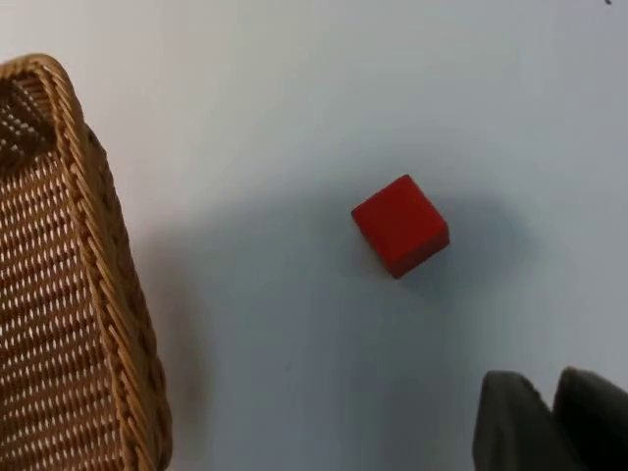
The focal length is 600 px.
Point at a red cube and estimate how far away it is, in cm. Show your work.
Location: (397, 220)
Endpoints: (380, 192), (425, 259)
Span in pixels = sqrt((425 - 380)^2 + (259 - 192)^2) = 81 px
Actual span: about 6.1 cm
Distance = focal length * actual span / span in pixels = 600 * 6.1 / 81 = 45.2 cm
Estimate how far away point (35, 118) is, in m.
0.438
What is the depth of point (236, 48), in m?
0.556
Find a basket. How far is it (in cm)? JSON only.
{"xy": [83, 404], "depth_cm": 41.5}
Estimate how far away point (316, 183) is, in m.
0.496
